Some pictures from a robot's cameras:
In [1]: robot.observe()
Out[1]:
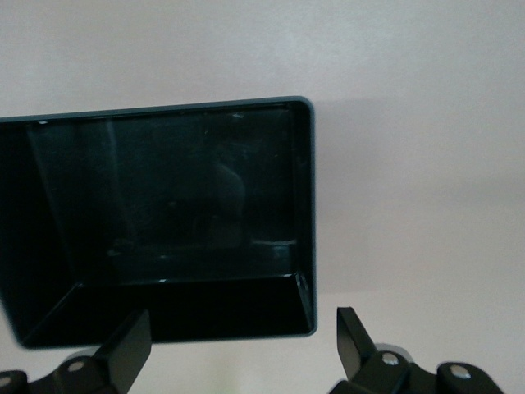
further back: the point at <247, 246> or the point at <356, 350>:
the point at <247, 246>
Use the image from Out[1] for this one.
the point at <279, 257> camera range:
42cm
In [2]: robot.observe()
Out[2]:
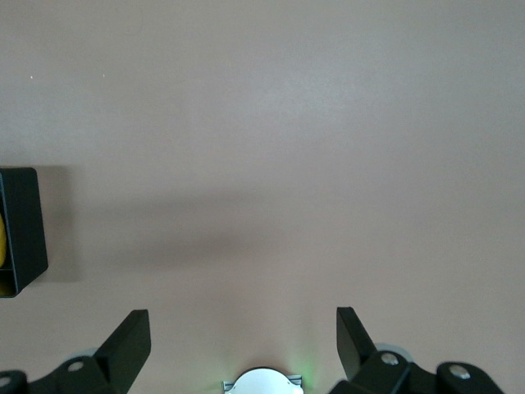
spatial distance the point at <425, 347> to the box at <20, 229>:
88cm
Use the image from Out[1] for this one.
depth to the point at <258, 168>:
38cm
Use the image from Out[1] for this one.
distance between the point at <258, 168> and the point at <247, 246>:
11cm
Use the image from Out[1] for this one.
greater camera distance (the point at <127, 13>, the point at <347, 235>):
the point at <347, 235>
